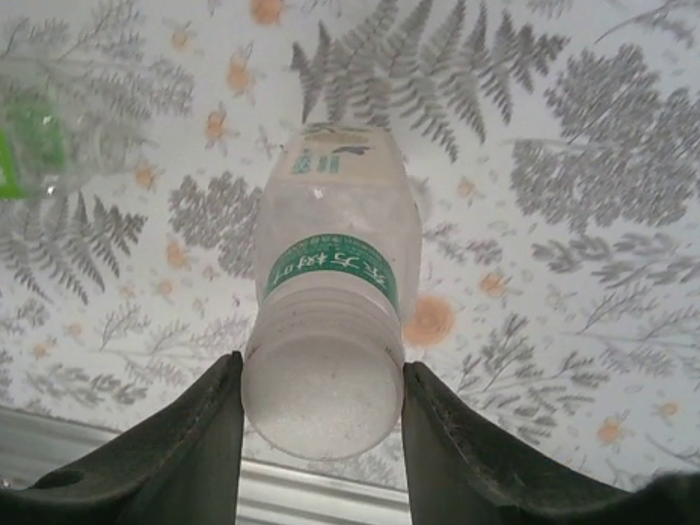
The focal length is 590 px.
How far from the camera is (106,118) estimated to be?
1.283ft

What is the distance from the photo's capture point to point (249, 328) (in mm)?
430

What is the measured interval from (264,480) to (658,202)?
0.353 m

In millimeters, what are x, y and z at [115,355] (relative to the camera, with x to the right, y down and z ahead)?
(-184, 73, 455)

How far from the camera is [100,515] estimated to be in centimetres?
5.3

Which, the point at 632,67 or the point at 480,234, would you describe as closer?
the point at 632,67

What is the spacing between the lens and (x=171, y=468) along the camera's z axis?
0.078 meters

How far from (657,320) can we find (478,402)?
0.424 ft

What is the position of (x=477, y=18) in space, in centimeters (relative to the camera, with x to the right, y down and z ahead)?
(7.2, -13.7, 34.3)

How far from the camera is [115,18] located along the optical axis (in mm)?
369

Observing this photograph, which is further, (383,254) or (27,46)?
(27,46)

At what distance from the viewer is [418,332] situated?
0.413 m

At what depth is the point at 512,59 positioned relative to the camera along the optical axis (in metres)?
0.347

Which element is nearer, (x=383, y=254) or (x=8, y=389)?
(x=383, y=254)

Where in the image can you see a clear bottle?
(332, 257)

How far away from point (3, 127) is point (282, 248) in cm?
24.4

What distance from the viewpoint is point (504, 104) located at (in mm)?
356

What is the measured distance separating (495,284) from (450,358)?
2.48 inches
